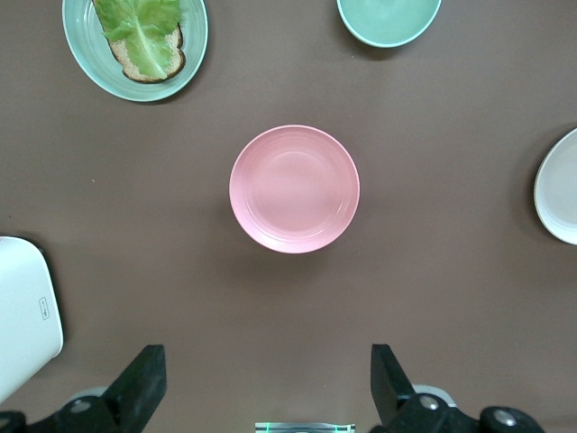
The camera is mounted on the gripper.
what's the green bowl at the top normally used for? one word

eating

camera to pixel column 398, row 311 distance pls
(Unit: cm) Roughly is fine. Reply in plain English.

Pixel column 398, row 311 appears at a camera distance of 61 centimetres.

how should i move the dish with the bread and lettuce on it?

keep it level, grip the rim

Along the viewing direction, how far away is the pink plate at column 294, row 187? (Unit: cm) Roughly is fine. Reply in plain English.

The scene depth at the pink plate at column 294, row 187 is 55 centimetres.

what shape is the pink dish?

round, like a circle

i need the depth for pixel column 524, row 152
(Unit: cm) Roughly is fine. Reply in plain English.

The z-distance from the camera to pixel column 524, row 152 is 53 centimetres.

